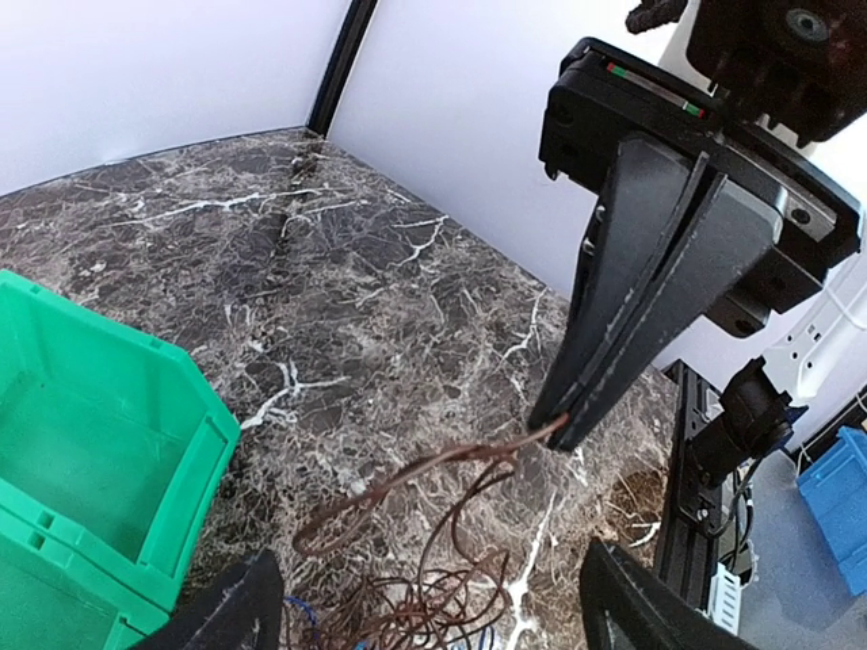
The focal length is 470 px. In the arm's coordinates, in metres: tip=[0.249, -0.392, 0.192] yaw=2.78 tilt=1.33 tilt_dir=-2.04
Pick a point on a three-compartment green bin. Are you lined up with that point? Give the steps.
Three-compartment green bin: at (118, 439)
Spot straight below the gripper: below the image
Offset right in the image ≈ -0.138 m
Offset up in the image ≈ 0.106 m
Image right, in the arm's axes = (cos(yaw), sin(yaw)) = (cos(2.78), sin(2.78)) = (-0.935, 0.354)
Image up, in the arm's axes = (-sin(yaw), cos(yaw)) = (-0.354, -0.935)
Move = offset right × image right + offset up × image up = -0.138 × (-0.935, 0.354) + 0.106 × (-0.354, -0.935) = (0.092, -0.148) m
Goal = tip + move = (0.249, -0.392) + (0.092, -0.148) = (0.341, -0.540) m
Distance to move = √(0.092² + (-0.148)²) = 0.174 m
Lined up (within 0.02 m)? 0.174 ≥ 0.02, so no
